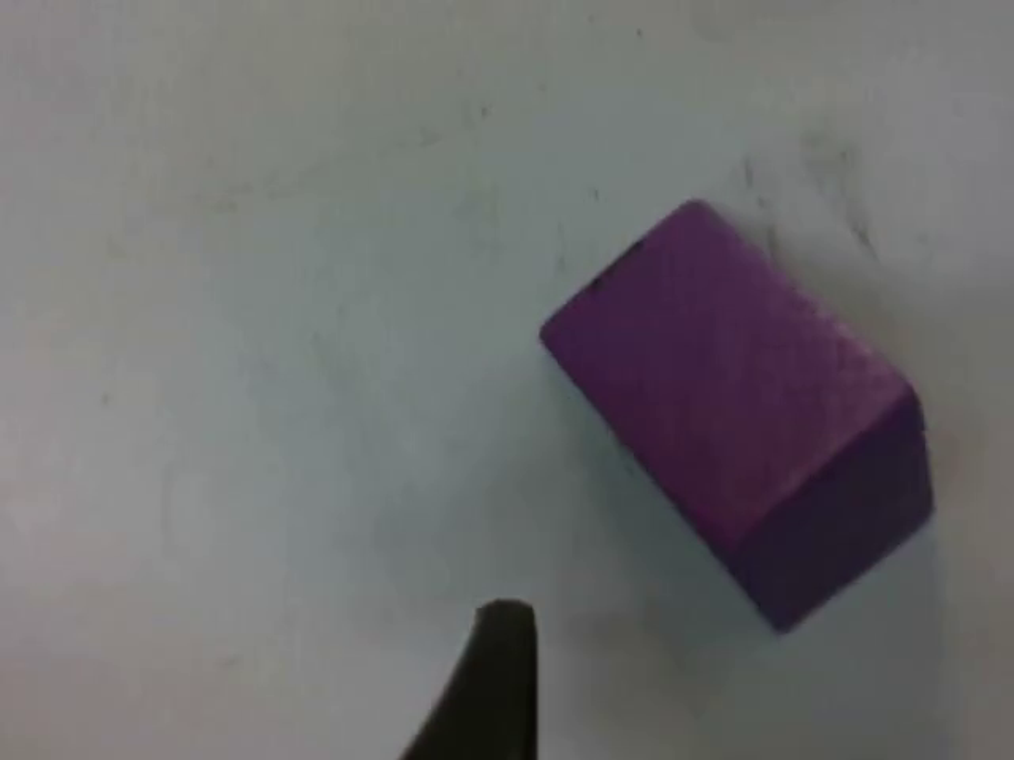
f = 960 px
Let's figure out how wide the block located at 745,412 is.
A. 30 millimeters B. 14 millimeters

A. 30 millimeters

